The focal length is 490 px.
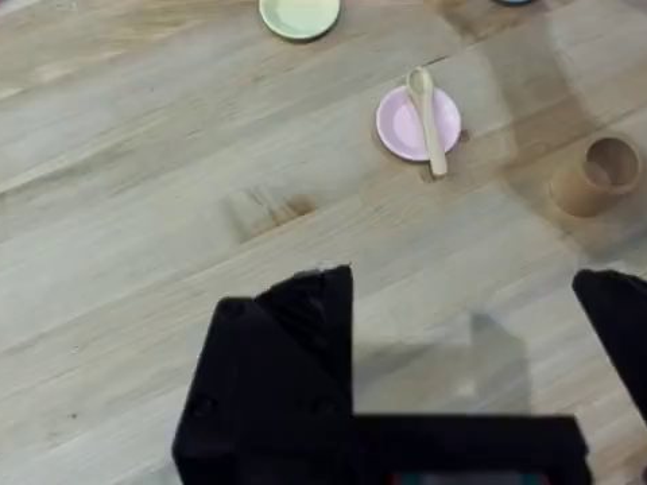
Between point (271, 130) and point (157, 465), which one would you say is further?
point (271, 130)

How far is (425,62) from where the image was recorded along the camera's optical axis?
485 mm

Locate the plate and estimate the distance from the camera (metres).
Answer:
(402, 128), 0.463 metres

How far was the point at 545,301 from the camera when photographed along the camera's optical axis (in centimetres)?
42.1

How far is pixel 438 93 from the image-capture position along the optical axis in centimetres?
46.3

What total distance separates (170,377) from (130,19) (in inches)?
13.96

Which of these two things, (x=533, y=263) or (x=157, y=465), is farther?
(x=533, y=263)

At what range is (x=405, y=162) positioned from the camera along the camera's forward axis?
45.8cm

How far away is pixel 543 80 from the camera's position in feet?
1.561

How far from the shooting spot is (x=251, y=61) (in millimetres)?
491

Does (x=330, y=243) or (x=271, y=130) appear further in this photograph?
(x=271, y=130)

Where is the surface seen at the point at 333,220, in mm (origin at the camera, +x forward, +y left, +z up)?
(446, -10, 20)

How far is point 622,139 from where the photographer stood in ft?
1.297

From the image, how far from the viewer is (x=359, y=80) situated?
0.482 m

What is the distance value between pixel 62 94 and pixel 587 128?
50.5 centimetres

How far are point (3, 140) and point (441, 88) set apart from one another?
417 millimetres

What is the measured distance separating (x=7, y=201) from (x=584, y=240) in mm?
523

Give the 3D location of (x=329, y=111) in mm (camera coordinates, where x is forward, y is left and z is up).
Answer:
(475, -6, 126)

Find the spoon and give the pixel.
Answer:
(429,115)
